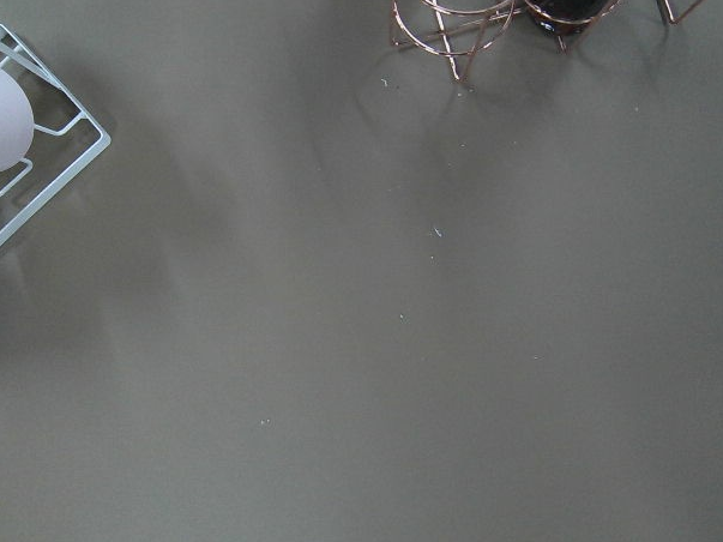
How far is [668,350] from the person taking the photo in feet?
1.418

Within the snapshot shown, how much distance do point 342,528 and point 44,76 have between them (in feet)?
1.389

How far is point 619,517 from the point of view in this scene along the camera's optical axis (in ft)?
1.405

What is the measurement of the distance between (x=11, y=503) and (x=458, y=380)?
1.209 ft

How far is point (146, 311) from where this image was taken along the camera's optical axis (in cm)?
44.5

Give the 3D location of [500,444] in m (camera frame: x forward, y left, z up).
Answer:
(0.433, -0.108, -0.135)

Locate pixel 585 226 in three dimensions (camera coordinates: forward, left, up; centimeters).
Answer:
(43.8, -17.6, 3.5)

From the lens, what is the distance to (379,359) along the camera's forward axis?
0.439 m

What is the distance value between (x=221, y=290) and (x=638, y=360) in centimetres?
33.1

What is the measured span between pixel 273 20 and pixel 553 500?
439 millimetres

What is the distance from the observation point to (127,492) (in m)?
0.440

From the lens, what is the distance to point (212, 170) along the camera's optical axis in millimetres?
448

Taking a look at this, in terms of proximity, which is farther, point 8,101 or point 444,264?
point 444,264

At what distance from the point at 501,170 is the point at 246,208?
0.205m

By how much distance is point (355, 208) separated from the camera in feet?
1.457

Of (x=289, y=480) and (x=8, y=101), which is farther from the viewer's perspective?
(x=289, y=480)

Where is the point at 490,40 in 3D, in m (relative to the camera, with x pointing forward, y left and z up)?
(0.443, -0.103, 0.184)

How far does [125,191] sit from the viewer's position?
45.0 cm

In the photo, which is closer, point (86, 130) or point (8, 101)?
point (8, 101)

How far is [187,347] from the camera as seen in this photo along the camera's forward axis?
17.46 inches

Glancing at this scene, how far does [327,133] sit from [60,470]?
0.342 m
